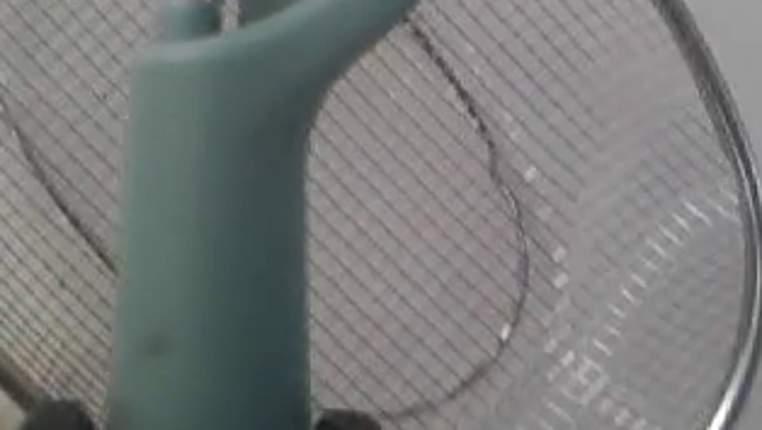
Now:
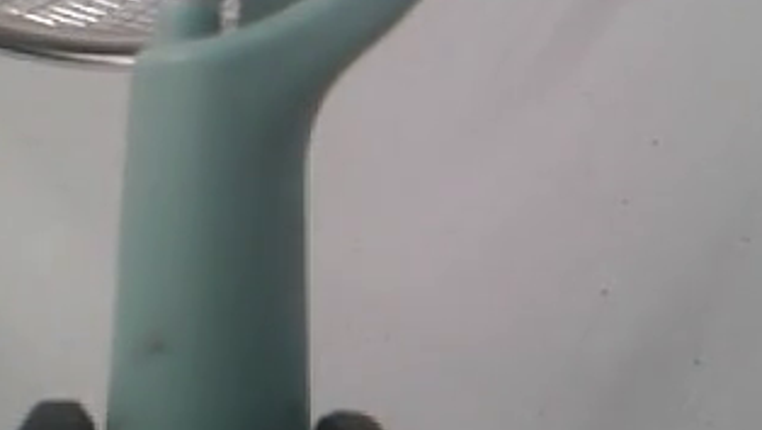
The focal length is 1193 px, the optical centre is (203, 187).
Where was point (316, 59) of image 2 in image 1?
moved
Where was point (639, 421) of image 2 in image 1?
out of view
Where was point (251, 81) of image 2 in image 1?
moved
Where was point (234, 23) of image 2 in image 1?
moved
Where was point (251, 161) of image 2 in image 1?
moved
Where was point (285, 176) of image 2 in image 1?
moved
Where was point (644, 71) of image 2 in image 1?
out of view
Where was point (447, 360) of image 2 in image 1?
out of view
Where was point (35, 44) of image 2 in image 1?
out of view
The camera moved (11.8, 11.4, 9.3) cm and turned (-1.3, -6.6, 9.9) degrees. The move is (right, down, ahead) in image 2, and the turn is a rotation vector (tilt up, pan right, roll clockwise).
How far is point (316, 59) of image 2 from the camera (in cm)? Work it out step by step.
In image 1: it moved, so can't triangulate
Estimated depth ≈ 11.5 cm
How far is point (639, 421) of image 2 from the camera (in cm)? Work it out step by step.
In image 1: out of view, so can't triangulate
Estimated depth ≈ 27.7 cm
